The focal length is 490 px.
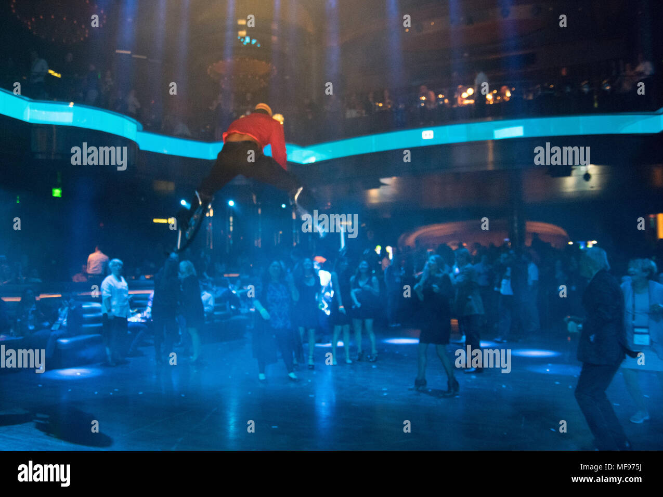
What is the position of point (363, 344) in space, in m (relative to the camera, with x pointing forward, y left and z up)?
(9.28, -0.62, -1.84)

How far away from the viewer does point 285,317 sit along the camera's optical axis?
656 centimetres

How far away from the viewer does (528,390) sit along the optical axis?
5978mm

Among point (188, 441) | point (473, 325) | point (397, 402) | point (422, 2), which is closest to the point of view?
point (188, 441)

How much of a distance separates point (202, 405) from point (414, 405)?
2.38m

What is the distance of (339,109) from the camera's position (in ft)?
52.3

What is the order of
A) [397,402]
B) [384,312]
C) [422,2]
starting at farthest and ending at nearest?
[422,2]
[384,312]
[397,402]

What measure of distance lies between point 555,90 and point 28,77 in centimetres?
1346

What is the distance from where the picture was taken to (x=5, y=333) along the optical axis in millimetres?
7996

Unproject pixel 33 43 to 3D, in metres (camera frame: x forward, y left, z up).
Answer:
(13.65, 8.40, 5.76)

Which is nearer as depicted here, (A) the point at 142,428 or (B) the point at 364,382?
(A) the point at 142,428

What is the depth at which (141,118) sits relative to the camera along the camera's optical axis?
1392 cm

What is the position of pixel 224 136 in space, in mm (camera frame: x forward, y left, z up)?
(5624, 1234, 1291)

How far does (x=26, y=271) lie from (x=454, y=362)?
11023 millimetres

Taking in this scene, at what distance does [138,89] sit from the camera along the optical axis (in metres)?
16.7

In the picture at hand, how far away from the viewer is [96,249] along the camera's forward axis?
35.8 feet

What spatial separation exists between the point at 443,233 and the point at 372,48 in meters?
7.34

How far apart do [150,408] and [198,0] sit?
47.6ft

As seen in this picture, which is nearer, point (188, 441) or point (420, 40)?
point (188, 441)

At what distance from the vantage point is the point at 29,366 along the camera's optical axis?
752 cm

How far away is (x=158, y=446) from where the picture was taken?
428 centimetres

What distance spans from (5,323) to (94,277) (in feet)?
14.7

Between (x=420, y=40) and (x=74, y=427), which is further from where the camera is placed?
(x=420, y=40)
